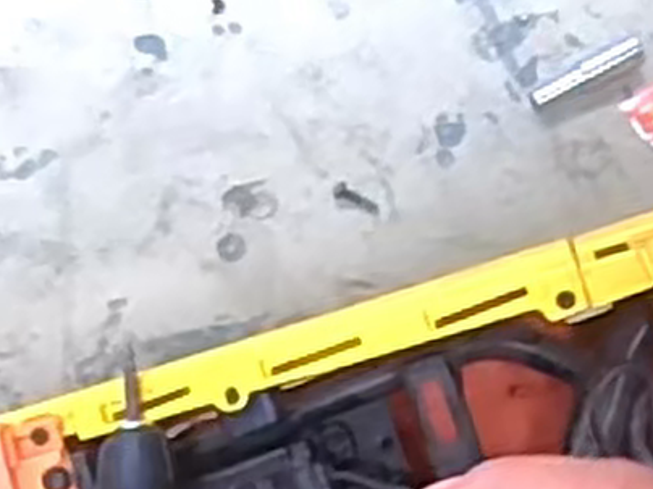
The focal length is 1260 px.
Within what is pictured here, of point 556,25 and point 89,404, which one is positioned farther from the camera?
point 556,25

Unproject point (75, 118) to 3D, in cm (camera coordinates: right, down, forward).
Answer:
(-15.9, -8.1, 84.2)

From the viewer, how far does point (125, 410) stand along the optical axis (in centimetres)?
59.8

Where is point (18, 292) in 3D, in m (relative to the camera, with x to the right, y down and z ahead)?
(-0.186, 0.030, 0.802)

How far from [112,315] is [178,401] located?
0.206 m

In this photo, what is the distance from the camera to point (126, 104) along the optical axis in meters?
0.840

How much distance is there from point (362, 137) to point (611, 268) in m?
0.293

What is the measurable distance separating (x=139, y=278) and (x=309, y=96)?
16.0 centimetres

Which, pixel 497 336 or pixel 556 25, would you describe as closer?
pixel 497 336

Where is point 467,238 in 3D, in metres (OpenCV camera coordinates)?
(0.088, -0.004, 0.784)

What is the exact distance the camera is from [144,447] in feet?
1.887

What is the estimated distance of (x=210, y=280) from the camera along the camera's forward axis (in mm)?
790

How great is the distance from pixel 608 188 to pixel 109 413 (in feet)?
1.142

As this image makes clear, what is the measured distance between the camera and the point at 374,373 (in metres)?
0.595

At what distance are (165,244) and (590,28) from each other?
0.309 meters

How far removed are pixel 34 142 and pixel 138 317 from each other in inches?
5.58

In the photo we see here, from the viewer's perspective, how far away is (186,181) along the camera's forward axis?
814 mm

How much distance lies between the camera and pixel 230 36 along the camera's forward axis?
0.853 metres

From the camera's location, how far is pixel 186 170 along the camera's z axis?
0.818 metres

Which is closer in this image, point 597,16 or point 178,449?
point 178,449

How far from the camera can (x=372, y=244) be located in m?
0.787
